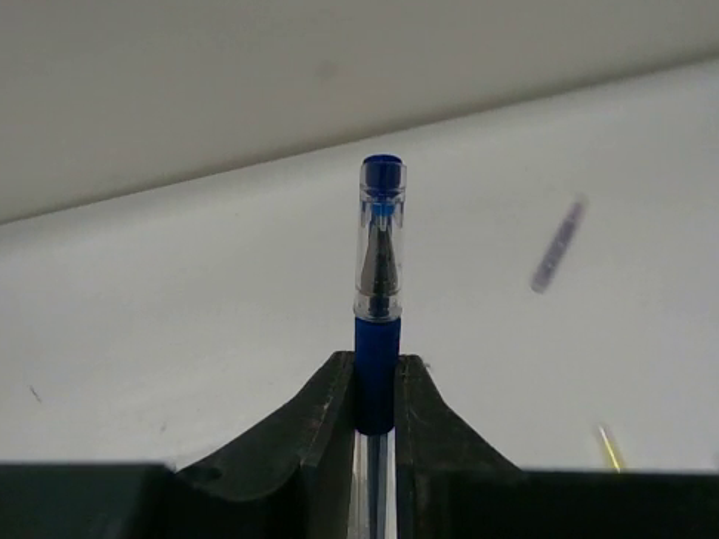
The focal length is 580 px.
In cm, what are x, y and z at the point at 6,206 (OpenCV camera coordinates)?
(-32.2, -5.7, 54.9)

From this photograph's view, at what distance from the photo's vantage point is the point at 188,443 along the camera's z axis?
0.427m

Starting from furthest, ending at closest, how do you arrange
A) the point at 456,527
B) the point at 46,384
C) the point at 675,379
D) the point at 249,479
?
the point at 46,384 → the point at 675,379 → the point at 249,479 → the point at 456,527

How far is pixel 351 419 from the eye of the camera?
4.94 inches

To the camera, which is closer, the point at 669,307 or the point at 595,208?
the point at 669,307

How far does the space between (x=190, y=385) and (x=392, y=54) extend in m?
0.341

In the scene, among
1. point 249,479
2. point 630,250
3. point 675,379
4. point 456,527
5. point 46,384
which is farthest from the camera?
point 630,250

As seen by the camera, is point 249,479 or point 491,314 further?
point 491,314

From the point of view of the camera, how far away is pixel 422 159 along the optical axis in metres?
0.582

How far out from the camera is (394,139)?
23.61 inches

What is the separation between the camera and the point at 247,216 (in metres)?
0.551

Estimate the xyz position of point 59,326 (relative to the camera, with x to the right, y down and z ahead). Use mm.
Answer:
(-250, 48, 494)

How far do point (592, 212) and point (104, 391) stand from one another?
0.449m

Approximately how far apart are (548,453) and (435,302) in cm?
15.1

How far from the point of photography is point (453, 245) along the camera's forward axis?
0.518 metres

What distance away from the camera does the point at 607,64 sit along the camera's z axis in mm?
626

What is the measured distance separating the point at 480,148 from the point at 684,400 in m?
0.304

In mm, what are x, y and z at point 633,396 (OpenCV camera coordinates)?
(210, 97, 424)

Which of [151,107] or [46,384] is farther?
[151,107]

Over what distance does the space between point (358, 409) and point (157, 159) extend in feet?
1.582

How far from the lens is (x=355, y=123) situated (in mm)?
591

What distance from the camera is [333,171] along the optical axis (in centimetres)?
57.9

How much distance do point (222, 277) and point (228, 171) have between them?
130mm
